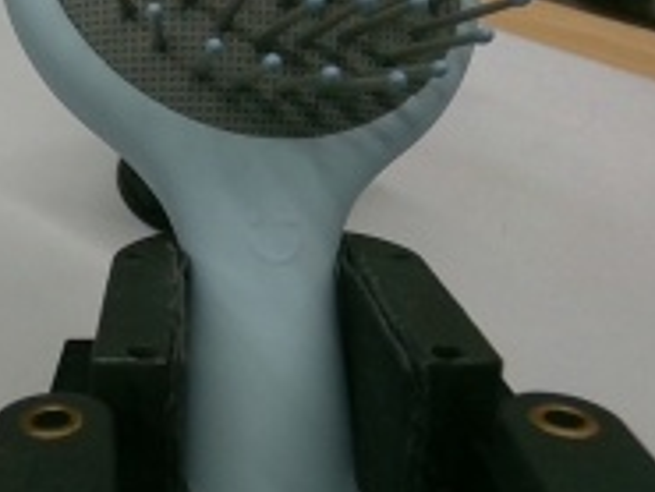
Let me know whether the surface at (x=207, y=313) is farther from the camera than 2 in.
Yep.
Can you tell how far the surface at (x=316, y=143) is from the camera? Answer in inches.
Approximately 3.5 in.
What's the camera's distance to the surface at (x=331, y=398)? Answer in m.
Approximately 0.086 m.
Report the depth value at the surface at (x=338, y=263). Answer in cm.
Approximately 9.1 cm.
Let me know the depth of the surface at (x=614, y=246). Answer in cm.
Approximately 29.3 cm.
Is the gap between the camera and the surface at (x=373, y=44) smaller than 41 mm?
Nope.
